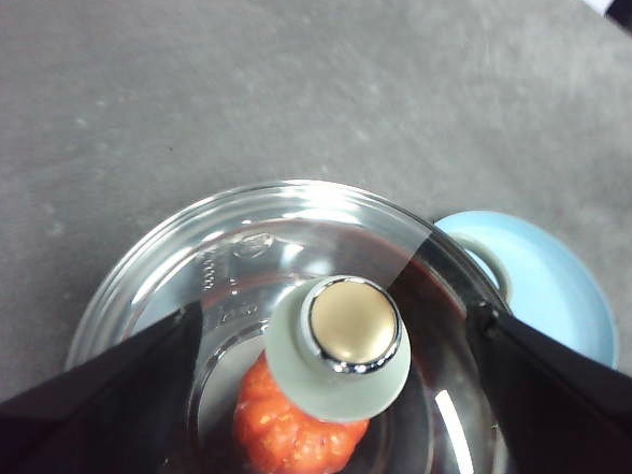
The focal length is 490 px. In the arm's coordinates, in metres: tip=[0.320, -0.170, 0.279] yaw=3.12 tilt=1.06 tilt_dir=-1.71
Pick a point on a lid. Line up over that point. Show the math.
Lid: at (240, 250)
Where the gripper would land: (274, 463)
Gap right in the image ≈ -0.033 m
Gap up in the image ≈ 0.120 m
Image right, in the arm's axes = (cos(yaw), sin(yaw)) = (cos(3.12), sin(3.12)) = (-1.000, 0.022)
Image up, in the arm's axes = (-sin(yaw), cos(yaw)) = (-0.022, -1.000)
Move = gap right × image right + gap up × image up = -0.033 × (-1.000, 0.022) + 0.120 × (-0.022, -1.000) = (0.030, -0.121) m
Target = tip + move = (0.320, -0.170) + (0.030, -0.121) = (0.350, -0.291) m
Distance to move = √(0.030² + (-0.121)²) = 0.125 m
Already lined up (within 0.02 m)? 0.125 ≥ 0.02, so no
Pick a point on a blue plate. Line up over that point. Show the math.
Blue plate: at (554, 293)
Where the gripper would land: (274, 463)
Gap right in the image ≈ 0.273 m
Gap up in the image ≈ 0.185 m
Image right, in the arm's axes = (cos(yaw), sin(yaw)) = (cos(3.12), sin(3.12)) = (-1.000, 0.022)
Image up, in the arm's axes = (-sin(yaw), cos(yaw)) = (-0.022, -1.000)
Move = gap right × image right + gap up × image up = 0.273 × (-1.000, 0.022) + 0.185 × (-0.022, -1.000) = (-0.277, -0.179) m
Target = tip + move = (0.320, -0.170) + (-0.277, -0.179) = (0.043, -0.349) m
Distance to move = √((-0.277)² + (-0.179)²) = 0.330 m
Already lined up (within 0.02 m)? 0.330 ≥ 0.02, so no
